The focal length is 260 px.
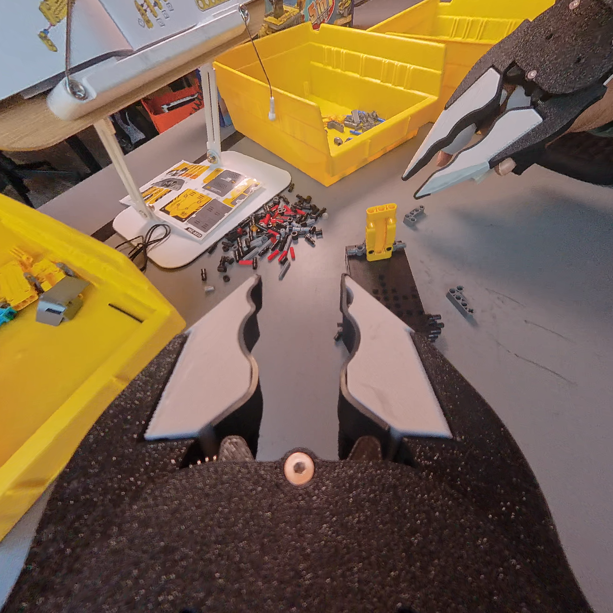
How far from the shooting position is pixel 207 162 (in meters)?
0.42

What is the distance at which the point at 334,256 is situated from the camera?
29.1 centimetres

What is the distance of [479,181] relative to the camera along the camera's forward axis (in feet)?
0.89

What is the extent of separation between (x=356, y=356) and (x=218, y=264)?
0.847ft

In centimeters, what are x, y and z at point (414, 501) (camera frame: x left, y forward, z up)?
(-2.0, 4.8, -3.6)

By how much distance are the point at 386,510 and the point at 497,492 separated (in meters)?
0.03

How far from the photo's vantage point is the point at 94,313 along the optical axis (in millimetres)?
276

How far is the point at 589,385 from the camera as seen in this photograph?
0.636 ft

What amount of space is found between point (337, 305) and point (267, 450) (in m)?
0.14

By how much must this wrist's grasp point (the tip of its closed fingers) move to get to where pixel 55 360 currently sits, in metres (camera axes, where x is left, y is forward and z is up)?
(0.244, 0.097, -0.067)

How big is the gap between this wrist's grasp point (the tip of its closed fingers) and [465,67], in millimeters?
419

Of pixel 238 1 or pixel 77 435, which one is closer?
pixel 77 435

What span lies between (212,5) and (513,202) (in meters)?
0.38

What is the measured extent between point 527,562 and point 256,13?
450 mm

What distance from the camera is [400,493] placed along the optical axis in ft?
0.16

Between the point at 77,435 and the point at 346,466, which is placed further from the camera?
the point at 77,435

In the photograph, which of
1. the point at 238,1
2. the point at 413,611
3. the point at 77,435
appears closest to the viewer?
the point at 413,611

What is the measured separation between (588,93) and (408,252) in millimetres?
164

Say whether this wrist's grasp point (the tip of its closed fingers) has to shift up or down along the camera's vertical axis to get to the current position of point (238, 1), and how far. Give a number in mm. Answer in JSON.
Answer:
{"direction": "up", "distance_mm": 292}

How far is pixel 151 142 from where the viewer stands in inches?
19.53

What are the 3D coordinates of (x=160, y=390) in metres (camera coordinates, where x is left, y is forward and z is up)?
(0.041, 0.073, -0.024)

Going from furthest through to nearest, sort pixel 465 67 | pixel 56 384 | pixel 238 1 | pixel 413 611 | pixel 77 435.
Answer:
pixel 465 67 → pixel 238 1 → pixel 56 384 → pixel 77 435 → pixel 413 611

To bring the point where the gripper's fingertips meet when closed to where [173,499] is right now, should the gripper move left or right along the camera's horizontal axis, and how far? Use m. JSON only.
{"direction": "left", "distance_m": 0.025}

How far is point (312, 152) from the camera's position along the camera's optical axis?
331mm

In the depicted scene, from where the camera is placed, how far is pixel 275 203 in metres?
0.34

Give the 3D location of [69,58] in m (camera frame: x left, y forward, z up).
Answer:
(0.157, 0.170, 0.164)
